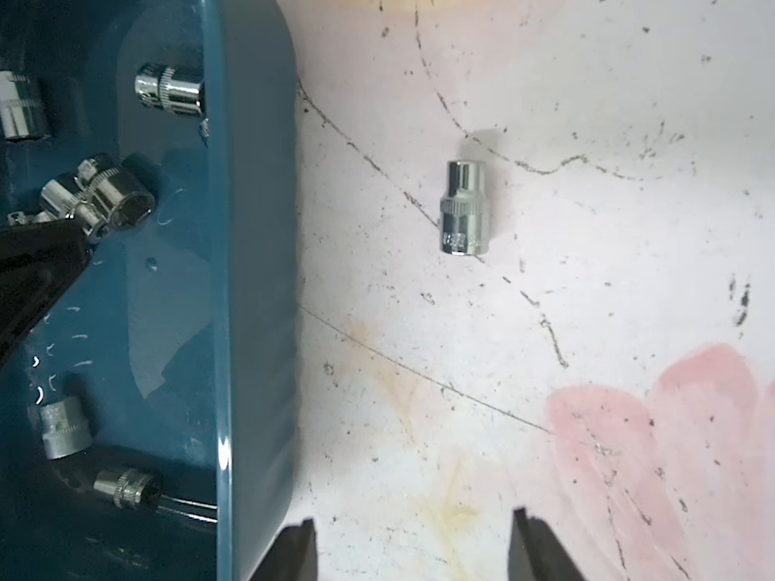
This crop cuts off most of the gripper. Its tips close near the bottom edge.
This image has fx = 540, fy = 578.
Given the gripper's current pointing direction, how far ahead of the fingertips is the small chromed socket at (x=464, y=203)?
About 101 mm.
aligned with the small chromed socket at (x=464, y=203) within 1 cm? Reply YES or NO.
NO.
